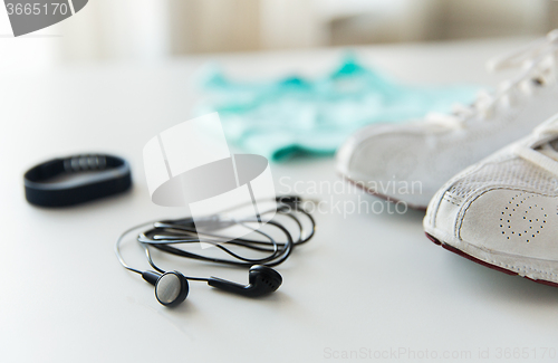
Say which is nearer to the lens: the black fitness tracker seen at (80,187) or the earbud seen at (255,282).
the earbud
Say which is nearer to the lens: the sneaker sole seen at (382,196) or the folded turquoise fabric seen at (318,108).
the sneaker sole
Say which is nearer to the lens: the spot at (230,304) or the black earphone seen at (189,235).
the spot at (230,304)
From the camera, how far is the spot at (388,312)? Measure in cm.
32.7 cm
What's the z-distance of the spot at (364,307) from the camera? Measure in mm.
330 mm
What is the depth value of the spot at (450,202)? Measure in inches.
13.4 in
